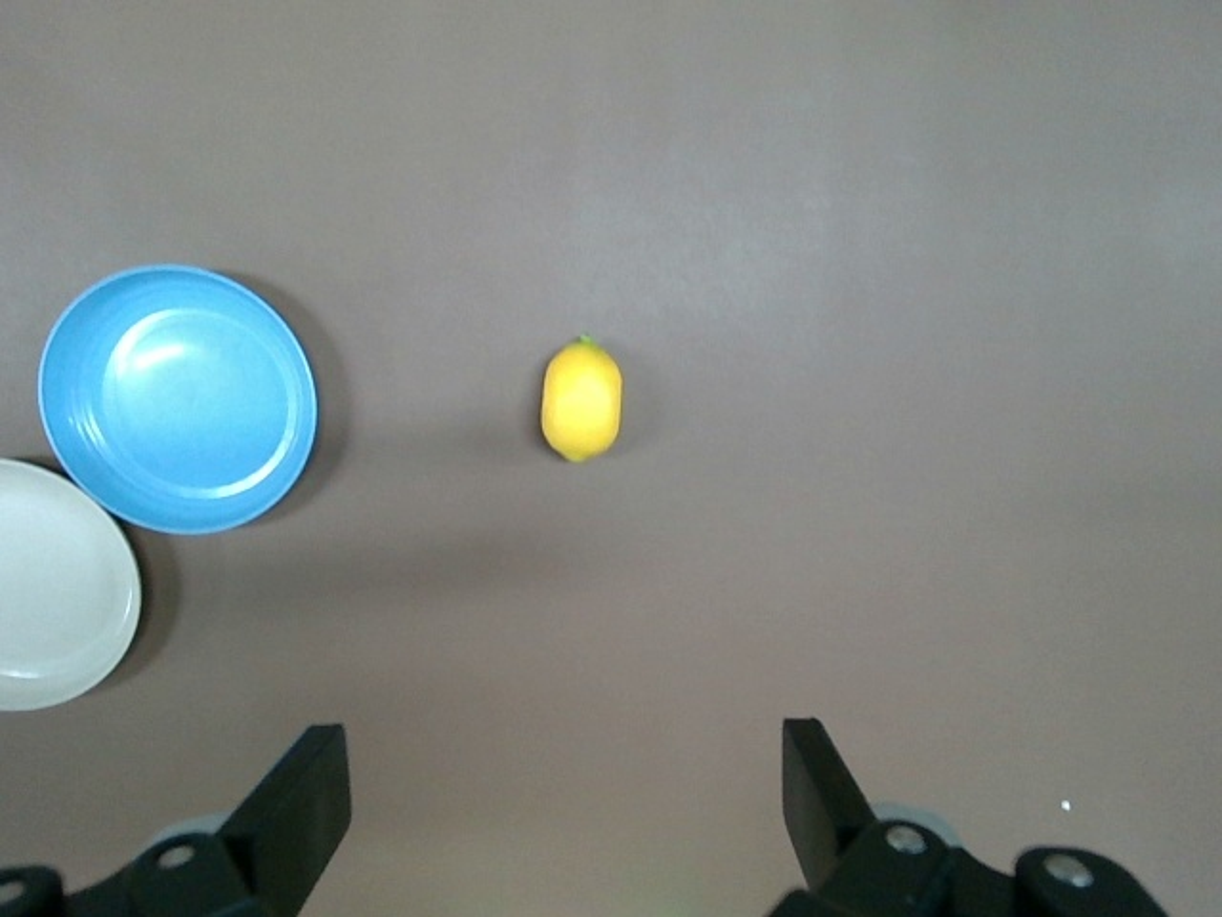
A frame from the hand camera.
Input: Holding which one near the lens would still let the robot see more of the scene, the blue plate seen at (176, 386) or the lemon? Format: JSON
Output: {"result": "the lemon"}
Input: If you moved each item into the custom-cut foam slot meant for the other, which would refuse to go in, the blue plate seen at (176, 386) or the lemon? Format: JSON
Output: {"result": "the blue plate"}
